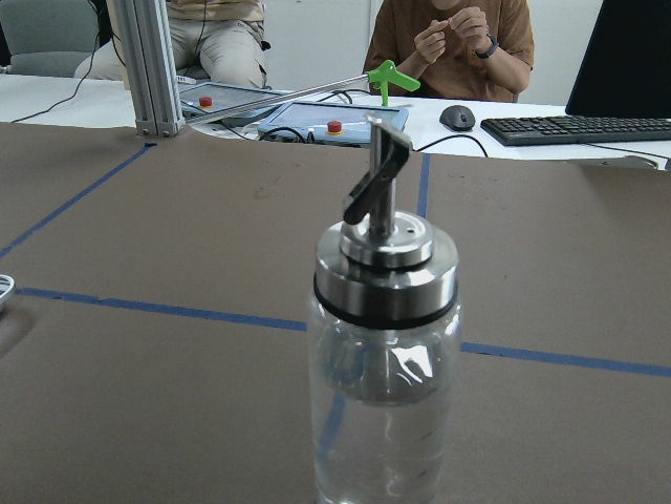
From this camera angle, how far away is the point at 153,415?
0.310 m

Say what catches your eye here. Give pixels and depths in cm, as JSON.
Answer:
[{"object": "bottle", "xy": [383, 358], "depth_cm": 16.3}, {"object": "keyboard", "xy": [588, 128], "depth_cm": 107.2}, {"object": "aluminium post", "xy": [152, 63], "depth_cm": 67.3}]

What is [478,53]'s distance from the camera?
1.366 metres

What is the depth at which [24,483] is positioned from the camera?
10.58 inches

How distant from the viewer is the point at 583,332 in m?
0.383

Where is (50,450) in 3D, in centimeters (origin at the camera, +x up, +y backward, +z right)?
(-11.9, -28.7, -17.0)

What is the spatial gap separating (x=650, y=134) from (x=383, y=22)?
87.3 centimetres

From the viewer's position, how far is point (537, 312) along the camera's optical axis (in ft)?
1.321

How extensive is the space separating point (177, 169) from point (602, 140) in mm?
893

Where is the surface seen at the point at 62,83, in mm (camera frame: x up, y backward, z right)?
(489, -1418, -805)

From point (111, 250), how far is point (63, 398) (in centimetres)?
18.8

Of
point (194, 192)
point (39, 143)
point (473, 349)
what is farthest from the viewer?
point (39, 143)

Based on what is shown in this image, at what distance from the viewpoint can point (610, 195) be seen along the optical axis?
1.944ft

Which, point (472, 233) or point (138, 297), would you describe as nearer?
point (138, 297)

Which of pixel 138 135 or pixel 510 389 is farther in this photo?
pixel 138 135

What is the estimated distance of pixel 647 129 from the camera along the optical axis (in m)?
1.077

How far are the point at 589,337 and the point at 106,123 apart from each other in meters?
1.096

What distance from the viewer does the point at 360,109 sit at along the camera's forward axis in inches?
44.63
